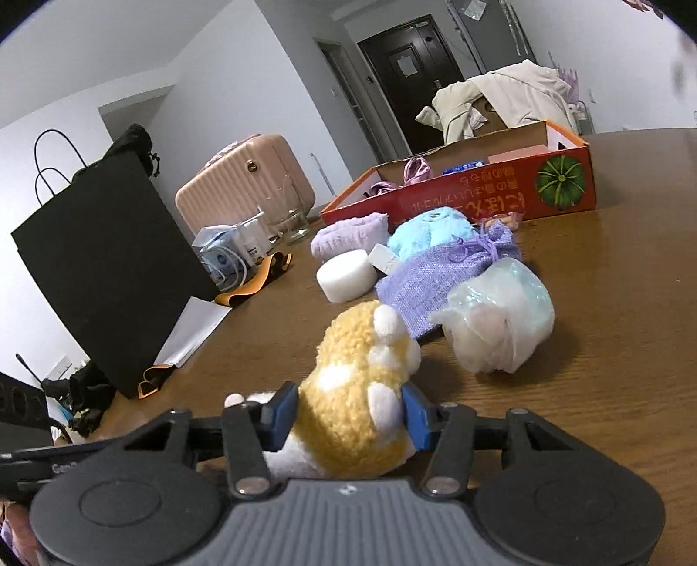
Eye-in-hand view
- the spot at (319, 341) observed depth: 29.6 cm.
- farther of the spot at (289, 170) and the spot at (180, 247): The spot at (289, 170).
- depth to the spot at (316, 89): 245.5 cm.
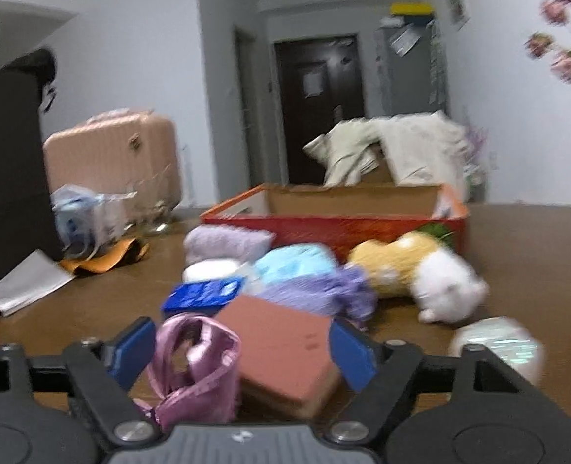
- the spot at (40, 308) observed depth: 37.3 cm.
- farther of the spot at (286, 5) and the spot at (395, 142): The spot at (286, 5).
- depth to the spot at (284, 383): 19.8 cm.
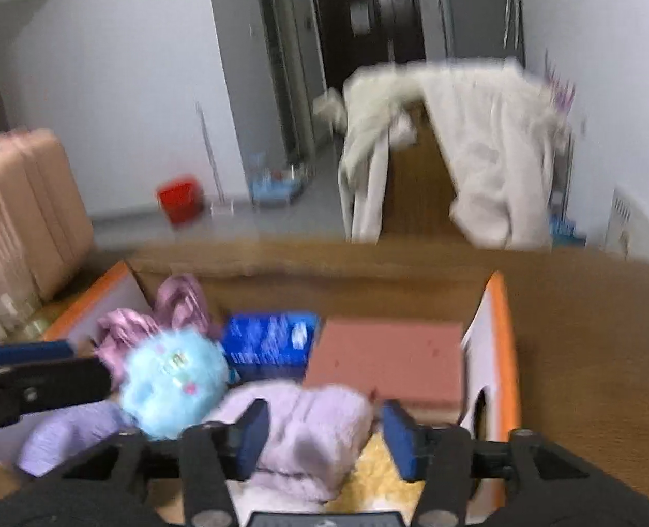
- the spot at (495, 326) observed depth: 20.4 cm.
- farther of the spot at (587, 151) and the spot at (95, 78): The spot at (95, 78).
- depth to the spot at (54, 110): 267.8 cm.
